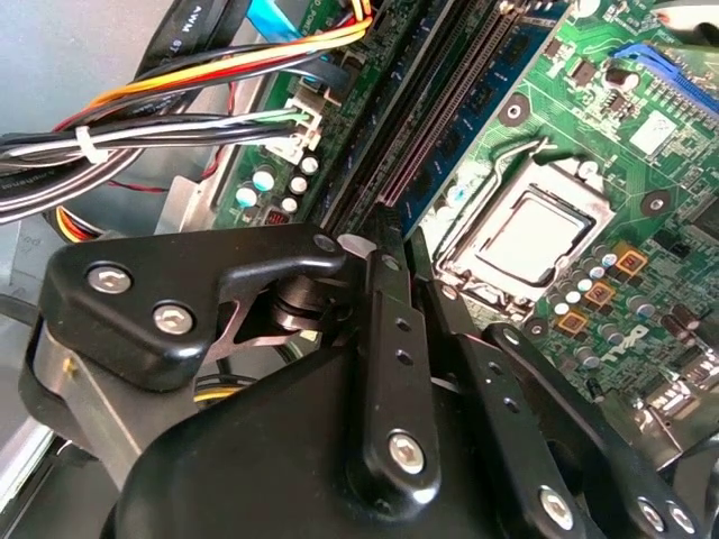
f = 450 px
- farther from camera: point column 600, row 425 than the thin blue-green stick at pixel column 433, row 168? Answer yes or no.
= No.
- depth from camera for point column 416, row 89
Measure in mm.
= 151
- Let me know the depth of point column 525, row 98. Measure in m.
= 0.159
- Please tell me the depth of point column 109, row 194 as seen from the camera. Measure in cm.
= 19.0
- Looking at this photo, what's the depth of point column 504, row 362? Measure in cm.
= 10.1
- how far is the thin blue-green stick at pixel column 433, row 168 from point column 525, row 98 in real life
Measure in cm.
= 4.2
